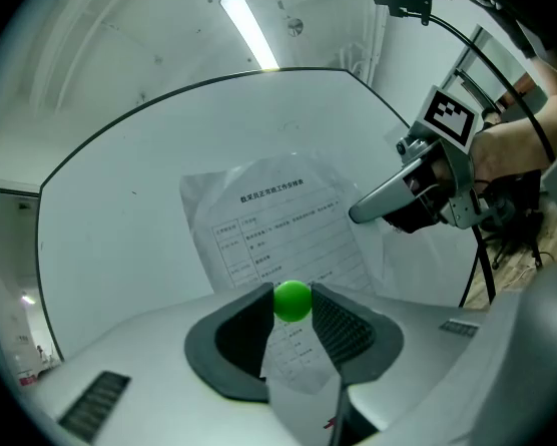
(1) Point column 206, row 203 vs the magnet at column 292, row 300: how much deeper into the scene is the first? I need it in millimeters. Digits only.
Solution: 97
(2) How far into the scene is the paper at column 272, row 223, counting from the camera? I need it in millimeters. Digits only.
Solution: 213
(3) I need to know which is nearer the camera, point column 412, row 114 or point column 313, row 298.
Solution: point column 313, row 298
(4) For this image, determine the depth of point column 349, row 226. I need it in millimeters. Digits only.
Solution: 231
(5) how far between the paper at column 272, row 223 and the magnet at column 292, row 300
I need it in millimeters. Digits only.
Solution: 120
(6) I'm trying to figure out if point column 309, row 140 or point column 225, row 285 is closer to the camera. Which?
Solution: point column 225, row 285
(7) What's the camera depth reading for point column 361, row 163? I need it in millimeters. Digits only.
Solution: 268
